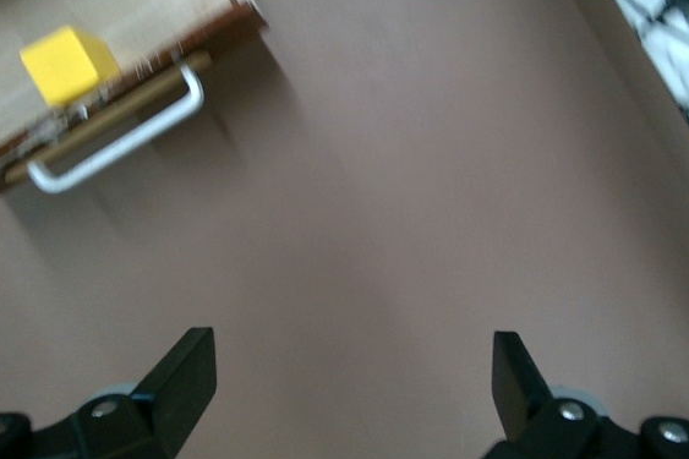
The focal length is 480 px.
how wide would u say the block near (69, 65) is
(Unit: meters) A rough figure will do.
About 0.06 meters across.
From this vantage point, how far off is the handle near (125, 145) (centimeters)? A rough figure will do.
I'd say 40 centimeters.
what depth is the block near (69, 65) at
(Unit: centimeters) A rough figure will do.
Maybe 37 centimeters.
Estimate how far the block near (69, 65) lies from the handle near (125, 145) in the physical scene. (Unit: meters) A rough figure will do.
roughly 0.07 meters
